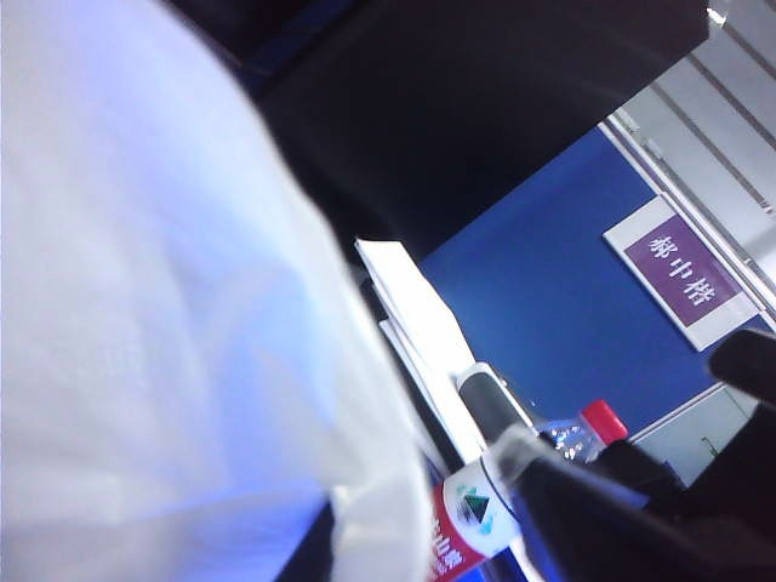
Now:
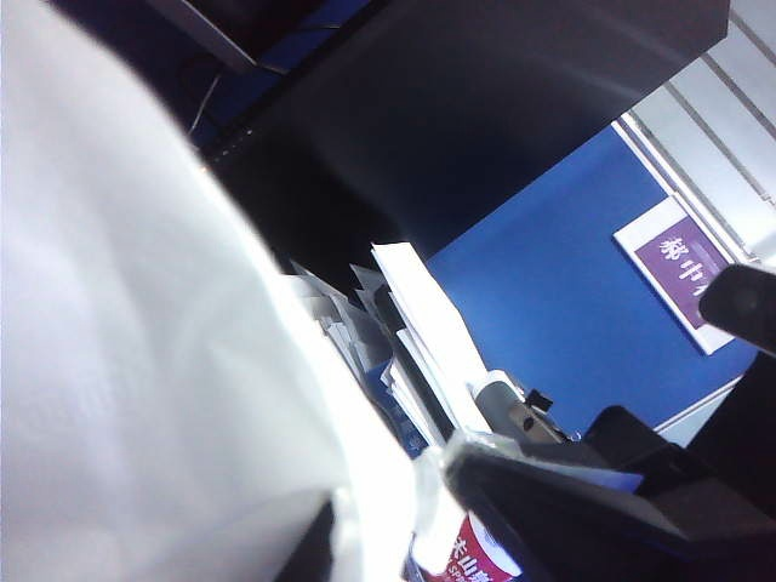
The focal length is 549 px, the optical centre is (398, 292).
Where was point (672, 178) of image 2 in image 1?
[660, 178]
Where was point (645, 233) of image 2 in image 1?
[635, 232]
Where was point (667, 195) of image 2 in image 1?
[656, 195]
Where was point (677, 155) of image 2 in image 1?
[668, 157]
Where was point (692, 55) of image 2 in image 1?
[675, 57]
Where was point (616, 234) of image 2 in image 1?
[606, 233]
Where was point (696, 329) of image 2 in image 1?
[687, 326]
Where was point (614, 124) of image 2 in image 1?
[601, 125]
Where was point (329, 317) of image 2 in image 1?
hidden
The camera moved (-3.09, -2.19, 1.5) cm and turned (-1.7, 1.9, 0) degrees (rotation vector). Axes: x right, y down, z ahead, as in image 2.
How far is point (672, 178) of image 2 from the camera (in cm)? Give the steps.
Same point in image 1: (660, 178)
Lens distortion: small
With the camera's turn undone = (660, 178) rotated by (1.7, -1.9, 0) degrees = (640, 163)
Parallax in x = 640 − 672 = -32 px
Pixels from centre = 640 − 398 = 242 px
Depth = (focal length × move right − pixels from centre × move ahead) ÷ parallax = (549 × (-3.09) − 242 × 1.5) ÷ (-32) = (-1696.41 − 363) ÷ (-32) = -2059.41 ÷ (-32) = 64.4 cm
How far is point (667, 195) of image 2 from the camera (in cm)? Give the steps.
Same point in image 1: (656, 195)
Lens distortion: small
With the camera's turn undone = (656, 195) rotated by (1.7, -1.9, 0) degrees = (635, 180)
Parallax in x = 635 − 667 = -32 px
Pixels from centre = 635 − 398 = 237 px
Depth = (focal length × move right − pixels from centre × move ahead) ÷ parallax = (549 × (-3.09) − 237 × 1.5) ÷ (-32) = (-1696.41 − 355.5) ÷ (-32) = -2051.91 ÷ (-32) = 64.1 cm
